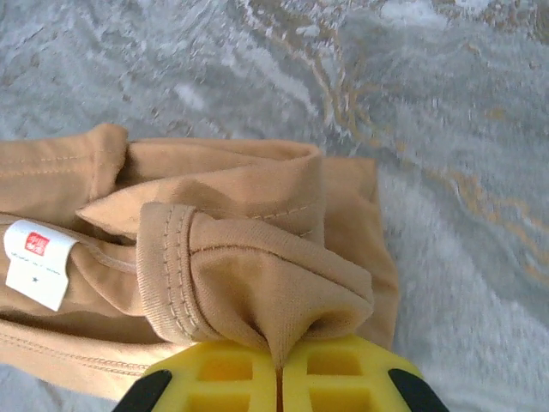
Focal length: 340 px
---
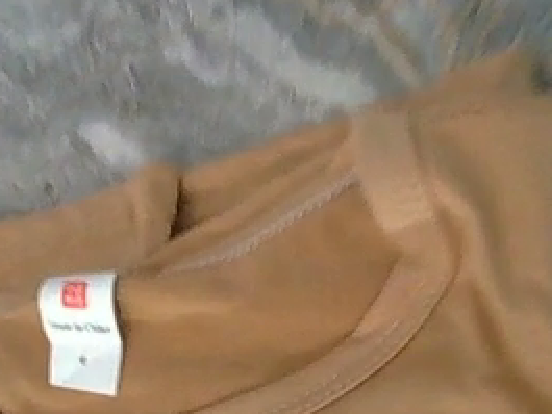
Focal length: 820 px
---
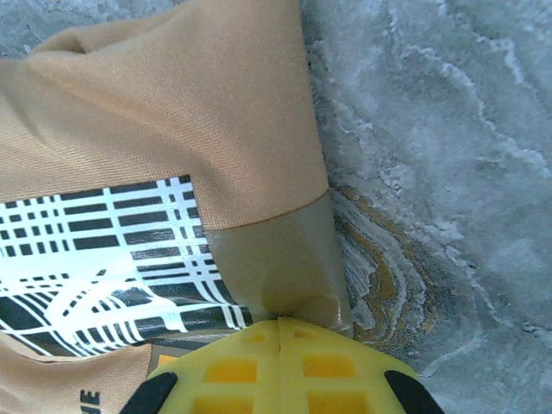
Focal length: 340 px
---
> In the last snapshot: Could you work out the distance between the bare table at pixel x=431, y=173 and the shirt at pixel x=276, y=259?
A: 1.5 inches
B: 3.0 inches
A
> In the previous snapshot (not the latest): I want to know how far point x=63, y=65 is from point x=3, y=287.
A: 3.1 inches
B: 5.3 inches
A
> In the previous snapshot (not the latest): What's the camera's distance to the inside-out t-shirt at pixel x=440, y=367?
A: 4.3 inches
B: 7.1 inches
B
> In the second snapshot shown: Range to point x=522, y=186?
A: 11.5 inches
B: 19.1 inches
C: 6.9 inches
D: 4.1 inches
C
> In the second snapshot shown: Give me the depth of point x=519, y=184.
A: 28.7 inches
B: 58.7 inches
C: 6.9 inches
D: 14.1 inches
C
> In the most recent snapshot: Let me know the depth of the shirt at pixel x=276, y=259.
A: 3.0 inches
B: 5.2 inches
A
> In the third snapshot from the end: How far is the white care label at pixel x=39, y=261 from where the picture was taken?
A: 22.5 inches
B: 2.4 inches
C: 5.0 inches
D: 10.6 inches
C
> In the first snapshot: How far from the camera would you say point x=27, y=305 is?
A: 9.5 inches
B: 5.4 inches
B
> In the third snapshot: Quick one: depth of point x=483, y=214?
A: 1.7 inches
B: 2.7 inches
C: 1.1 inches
B
